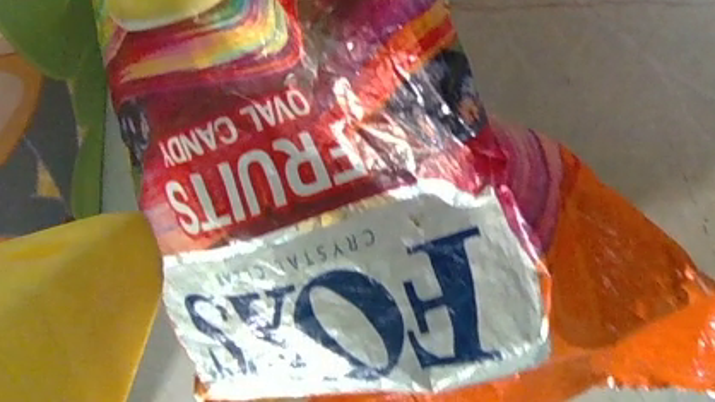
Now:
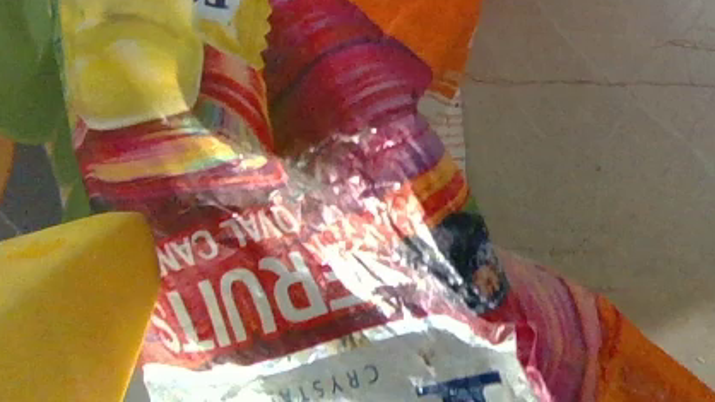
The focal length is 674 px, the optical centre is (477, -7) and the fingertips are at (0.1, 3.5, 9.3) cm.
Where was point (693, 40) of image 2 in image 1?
out of view
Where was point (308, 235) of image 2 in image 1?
[318, 114]
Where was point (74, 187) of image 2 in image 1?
[91, 125]
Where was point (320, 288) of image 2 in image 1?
[326, 165]
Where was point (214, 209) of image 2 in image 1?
[235, 97]
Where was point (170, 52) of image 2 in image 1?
out of view
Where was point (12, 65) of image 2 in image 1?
[44, 5]
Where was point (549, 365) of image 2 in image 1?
[518, 184]
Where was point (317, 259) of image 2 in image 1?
[324, 137]
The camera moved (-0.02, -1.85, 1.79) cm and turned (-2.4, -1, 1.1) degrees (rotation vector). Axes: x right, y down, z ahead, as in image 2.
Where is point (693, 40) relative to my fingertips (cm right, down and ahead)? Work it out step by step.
Match in image 1: out of view, so can't triangulate
Depth ≈ 10.3 cm
Right of the camera = (x - centre x) * depth / focal length = (693 - 477) * 10.3 / 674 = 3.3 cm
Down from the camera = (y - centre y) * depth / focal length = (40 - (-7)) * 10.3 / 674 = 0.7 cm
Offset = (right, down, depth) - fingertips = (3.3, 0.7, 10.3) - (0.1, 3.5, 9.3) = (3.2, -2.8, 1.0) cm
Is that point where the fingertips would close? no
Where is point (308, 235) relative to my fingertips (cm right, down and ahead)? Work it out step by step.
Match in image 1: (318, 114)
Lens distortion: small
With the camera's turn undone = (318, 114) rotated by (2.4, 1, -1.1) degrees = (333, 88)
Parallax in y = 88 - 235 = -147 px
Pixels from centre = 88 - (-7) = 95 px
Depth = (focal length * move down - pixels from centre * move ahead) / parallax = (674 * (-1.85) - 95 * 1.79) / (-147) = (-1246.9 - 170.05) / (-147) = -1416.95 / (-147) = 9.6 cm
Right of the camera = (x - centre x) * depth / focal length = (308 - 477) * 9.6 / 674 = -2.4 cm
Down from the camera = (y - centre y) * depth / focal length = (235 - (-7)) * 9.6 / 674 = 3.4 cm
Offset = (right, down, depth) - fingertips = (-2.4, 3.4, 9.6) - (0.1, 3.5, 9.3) = (-2.5, -0.1, 0.3) cm
Is that point where the fingertips would close? maybe
